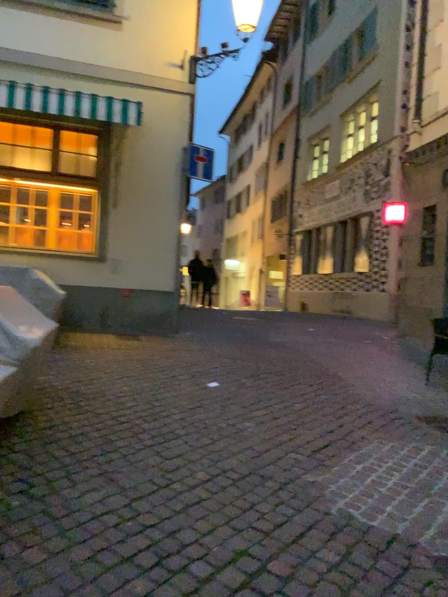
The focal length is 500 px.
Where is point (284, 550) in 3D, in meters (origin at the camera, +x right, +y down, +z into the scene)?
(0.28, 1.18, 2.28)

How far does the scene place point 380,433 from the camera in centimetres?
407

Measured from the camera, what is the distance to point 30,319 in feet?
11.3

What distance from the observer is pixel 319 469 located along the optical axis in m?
3.23

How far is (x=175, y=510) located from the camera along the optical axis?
2527 mm

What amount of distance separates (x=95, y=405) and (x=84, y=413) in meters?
0.19

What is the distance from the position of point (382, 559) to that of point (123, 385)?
2877mm

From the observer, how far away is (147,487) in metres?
2.73

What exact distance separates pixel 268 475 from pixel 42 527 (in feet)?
4.47

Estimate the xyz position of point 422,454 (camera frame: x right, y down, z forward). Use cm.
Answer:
(148, 121, 368)

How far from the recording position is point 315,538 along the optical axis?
2400 millimetres

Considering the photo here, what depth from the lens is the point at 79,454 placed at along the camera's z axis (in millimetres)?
3035

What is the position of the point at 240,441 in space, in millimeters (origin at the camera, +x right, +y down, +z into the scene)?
(124, 1071, 3580)

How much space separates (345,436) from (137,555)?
7.29ft

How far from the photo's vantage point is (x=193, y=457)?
3205 mm

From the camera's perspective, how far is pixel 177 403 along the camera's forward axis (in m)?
4.27
